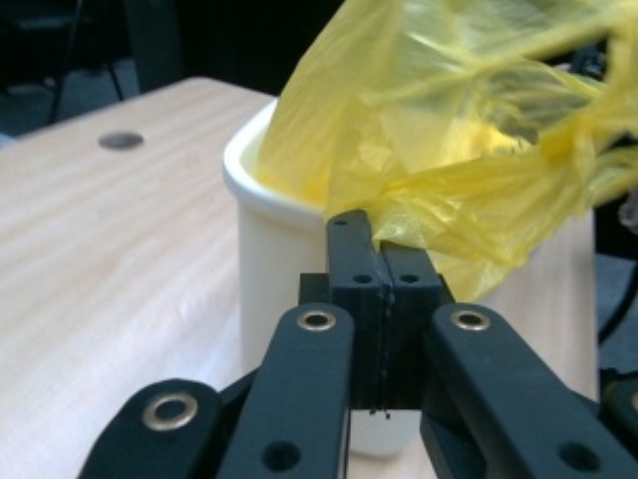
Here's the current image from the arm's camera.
How far is it from pixel [624, 347] over to pixel [76, 173]? (Unit: mm)
1343
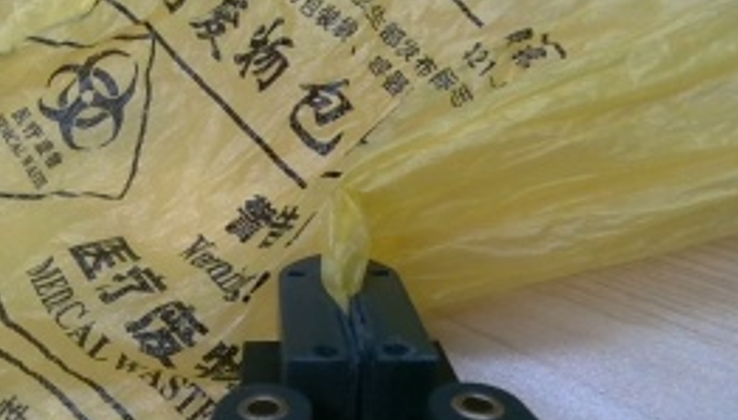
How far is it from pixel [378, 398] over to pixel [660, 142]? (Unit: mm)
69
